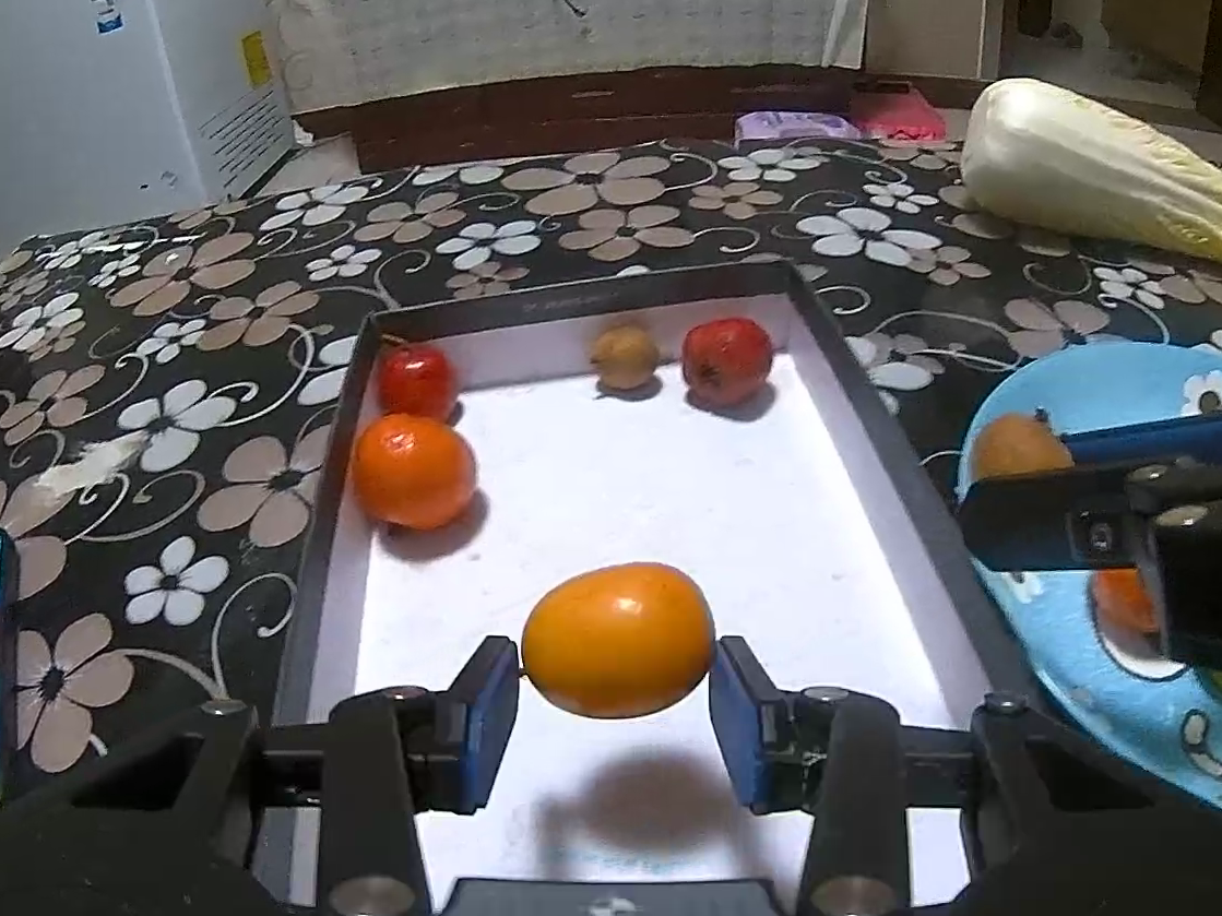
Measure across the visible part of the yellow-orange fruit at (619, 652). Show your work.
Actual size ≈ 2.8 cm
Endpoints: (603, 568), (633, 717)
Apparent size = √((633 − 603)² + (717 − 568)²) = 152 px
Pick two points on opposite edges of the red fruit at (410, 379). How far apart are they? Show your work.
Actual size ≈ 3.2 cm
Endpoints: (377, 374), (457, 387)
Apparent size = √((457 − 377)² + (387 − 374)²) = 81 px
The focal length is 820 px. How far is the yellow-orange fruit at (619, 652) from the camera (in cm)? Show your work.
Depth = focal length × actual size / apparent size = 820 × 2.8 / 152 = 15.1 cm
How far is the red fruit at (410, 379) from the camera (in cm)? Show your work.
Depth = focal length × actual size / apparent size = 820 × 3.2 / 81 = 32.4 cm
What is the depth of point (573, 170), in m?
0.52
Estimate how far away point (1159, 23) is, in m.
2.30
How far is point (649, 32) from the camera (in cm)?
155.9
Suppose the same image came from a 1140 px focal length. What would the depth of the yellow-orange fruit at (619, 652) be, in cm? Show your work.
Depth = focal length × actual size / apparent size = 1140 × 2.8 / 152 = 21.0 cm
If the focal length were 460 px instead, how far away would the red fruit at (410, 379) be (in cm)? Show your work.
Depth = focal length × actual size / apparent size = 460 × 3.2 / 81 = 18.2 cm
